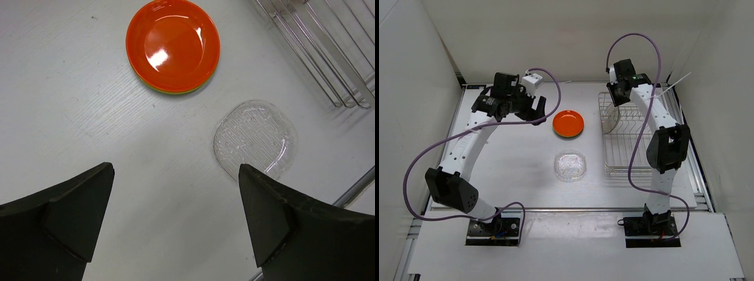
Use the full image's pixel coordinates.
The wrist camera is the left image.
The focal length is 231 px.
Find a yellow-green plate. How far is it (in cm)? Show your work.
Location: (175, 92)
Edges: (125, 47), (219, 47)
Apparent size = 219 - 125 = 94 px
Real size ≈ 15.2 cm
Distance from the camera = focal length · real size / apparent size = 231 · 15.2 / 94 = 37.4 cm
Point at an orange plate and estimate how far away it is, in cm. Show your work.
Location: (173, 45)
Edges: (126, 47), (219, 47)
Apparent size = 219 - 126 = 93 px
Real size ≈ 15.2 cm
Distance from the camera = focal length · real size / apparent size = 231 · 15.2 / 93 = 37.8 cm
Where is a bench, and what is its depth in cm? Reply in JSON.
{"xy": [87, 106], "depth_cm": 38.1}
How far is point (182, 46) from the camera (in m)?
0.383
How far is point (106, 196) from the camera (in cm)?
13.8
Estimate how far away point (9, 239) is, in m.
0.062
